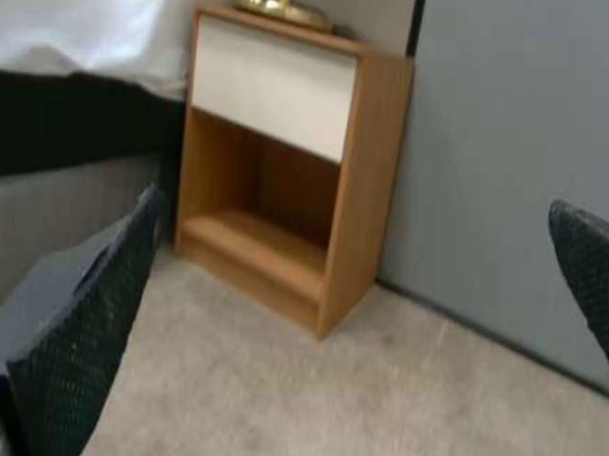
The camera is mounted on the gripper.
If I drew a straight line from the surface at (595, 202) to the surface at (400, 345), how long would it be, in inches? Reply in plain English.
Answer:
approx 17.1 inches
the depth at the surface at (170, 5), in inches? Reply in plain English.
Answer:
Looks like 32.9 inches.
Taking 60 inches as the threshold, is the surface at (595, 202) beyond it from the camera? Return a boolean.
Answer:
False
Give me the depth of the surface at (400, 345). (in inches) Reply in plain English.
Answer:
Estimated at 35.1 inches.
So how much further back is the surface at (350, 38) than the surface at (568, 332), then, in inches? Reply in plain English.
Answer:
The surface at (350, 38) is 5.5 inches farther back.
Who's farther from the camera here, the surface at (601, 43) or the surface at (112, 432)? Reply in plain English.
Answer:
Probably the surface at (601, 43).
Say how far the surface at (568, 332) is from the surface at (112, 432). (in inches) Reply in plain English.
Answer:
Looks like 33.1 inches.
